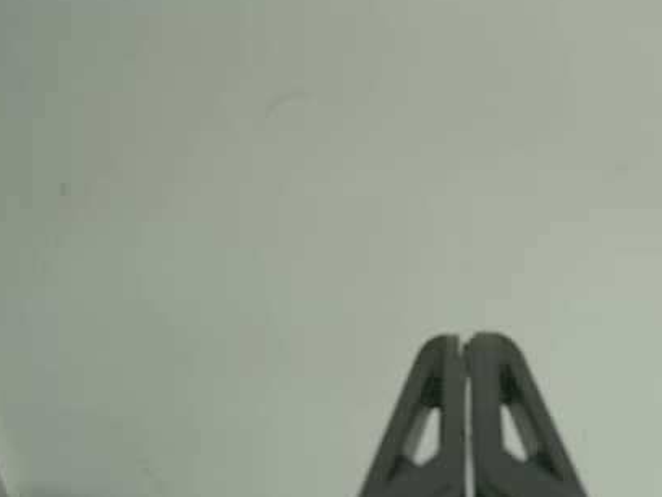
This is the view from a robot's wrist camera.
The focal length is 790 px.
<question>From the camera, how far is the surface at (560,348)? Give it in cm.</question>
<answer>About 63.3 cm.</answer>
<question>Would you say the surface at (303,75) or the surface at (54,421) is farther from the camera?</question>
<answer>The surface at (54,421) is farther.</answer>
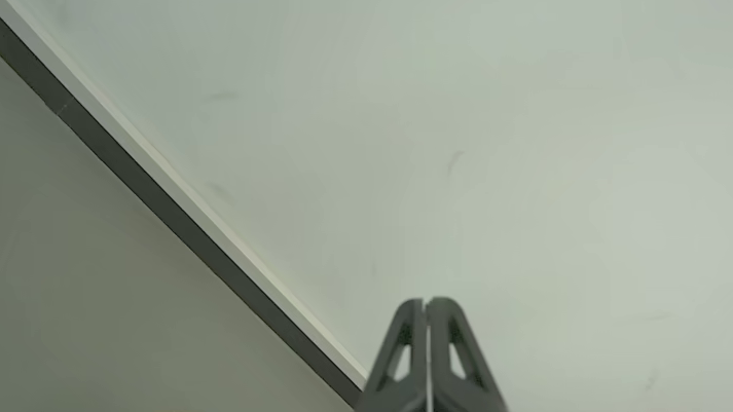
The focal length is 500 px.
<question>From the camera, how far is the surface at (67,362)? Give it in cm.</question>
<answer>About 51.2 cm.</answer>
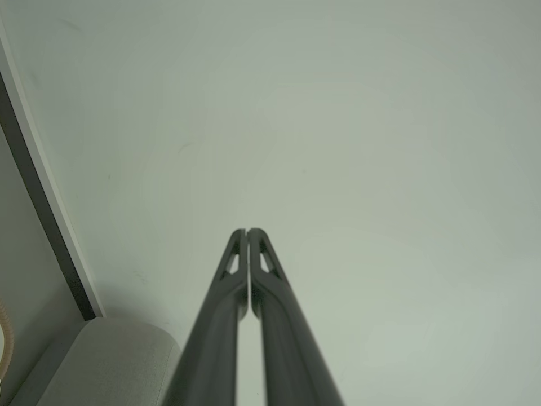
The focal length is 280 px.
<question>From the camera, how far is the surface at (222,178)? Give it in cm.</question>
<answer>About 58.4 cm.</answer>
